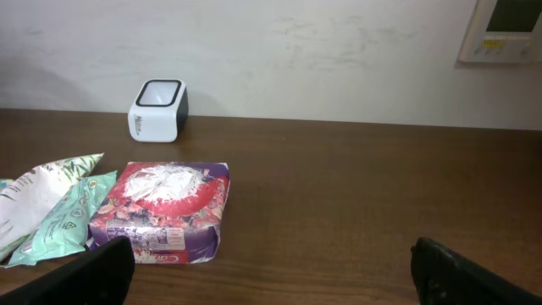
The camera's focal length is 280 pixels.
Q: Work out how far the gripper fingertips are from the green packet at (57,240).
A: 11.1 inches
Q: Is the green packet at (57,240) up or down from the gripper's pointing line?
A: down
